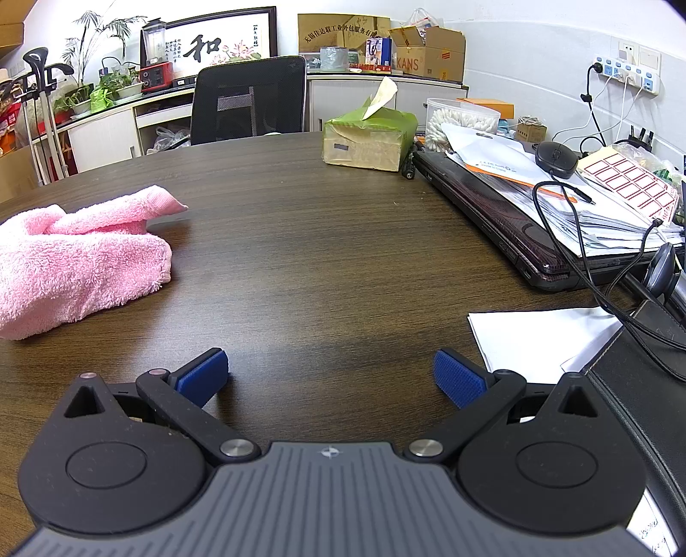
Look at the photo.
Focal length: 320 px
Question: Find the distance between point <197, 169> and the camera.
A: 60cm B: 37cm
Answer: B: 37cm

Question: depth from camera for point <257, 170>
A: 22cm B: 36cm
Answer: B: 36cm

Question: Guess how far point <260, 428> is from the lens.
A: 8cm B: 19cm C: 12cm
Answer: C: 12cm

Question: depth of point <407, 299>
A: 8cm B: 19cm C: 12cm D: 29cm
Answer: B: 19cm

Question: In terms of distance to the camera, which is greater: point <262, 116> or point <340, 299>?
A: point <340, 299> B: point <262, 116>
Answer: B: point <262, 116>

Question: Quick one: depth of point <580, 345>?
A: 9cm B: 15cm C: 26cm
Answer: B: 15cm

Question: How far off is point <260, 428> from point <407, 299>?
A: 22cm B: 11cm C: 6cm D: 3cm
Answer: B: 11cm

